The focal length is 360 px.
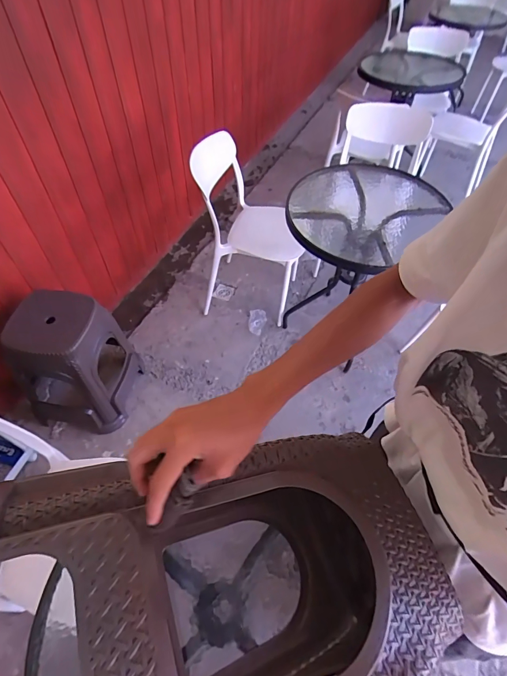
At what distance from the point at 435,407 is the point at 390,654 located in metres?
0.262

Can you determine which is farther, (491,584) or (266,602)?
(266,602)

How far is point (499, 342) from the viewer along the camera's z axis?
0.322 m

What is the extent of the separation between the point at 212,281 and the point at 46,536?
4.772 feet

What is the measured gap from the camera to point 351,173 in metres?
1.444

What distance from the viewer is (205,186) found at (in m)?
1.412

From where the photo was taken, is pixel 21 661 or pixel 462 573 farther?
pixel 21 661

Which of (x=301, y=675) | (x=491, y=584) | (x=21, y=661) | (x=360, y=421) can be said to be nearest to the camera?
(x=491, y=584)

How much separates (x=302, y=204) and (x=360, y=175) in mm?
318

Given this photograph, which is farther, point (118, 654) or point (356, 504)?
point (356, 504)

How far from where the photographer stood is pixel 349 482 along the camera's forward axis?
0.451m

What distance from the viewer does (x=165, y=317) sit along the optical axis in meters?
1.911

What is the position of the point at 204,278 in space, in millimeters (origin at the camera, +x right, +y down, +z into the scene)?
(-285, -345, 2074)

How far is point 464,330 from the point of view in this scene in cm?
34.1

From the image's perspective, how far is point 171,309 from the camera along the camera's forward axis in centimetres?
196.2

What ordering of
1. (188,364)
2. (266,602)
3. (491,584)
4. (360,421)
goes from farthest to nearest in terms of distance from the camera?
(188,364), (360,421), (266,602), (491,584)

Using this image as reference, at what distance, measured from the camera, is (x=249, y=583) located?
2.054 ft

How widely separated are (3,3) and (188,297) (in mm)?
1324

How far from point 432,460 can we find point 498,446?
0.133m

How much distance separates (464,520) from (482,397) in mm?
174

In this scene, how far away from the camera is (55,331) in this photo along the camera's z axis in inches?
47.19

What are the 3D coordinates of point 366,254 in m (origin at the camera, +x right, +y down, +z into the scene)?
(0.370, -0.272, 1.172)

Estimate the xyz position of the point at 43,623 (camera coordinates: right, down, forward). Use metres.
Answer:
(-0.357, 0.486, 0.610)
